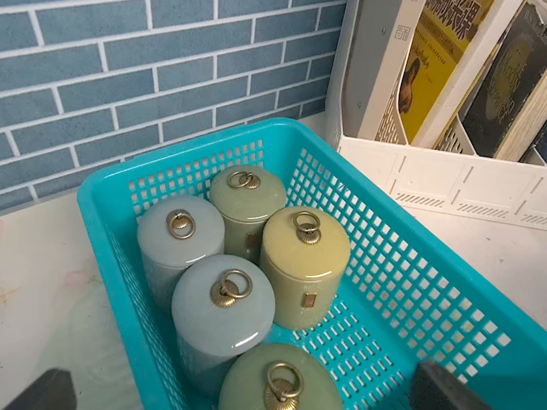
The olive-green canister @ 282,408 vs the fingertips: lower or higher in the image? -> lower
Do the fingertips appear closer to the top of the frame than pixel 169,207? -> no
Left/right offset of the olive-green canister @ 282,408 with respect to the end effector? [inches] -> right 1.0 inches
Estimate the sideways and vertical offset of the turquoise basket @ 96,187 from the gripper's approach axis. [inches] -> left 5.5 inches, down 3.2 inches
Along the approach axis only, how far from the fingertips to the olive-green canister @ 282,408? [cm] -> 7.0 centimeters
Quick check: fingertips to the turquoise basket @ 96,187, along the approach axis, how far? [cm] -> 23.5 centimeters
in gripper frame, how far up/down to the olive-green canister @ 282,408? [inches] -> down 5.2 inches
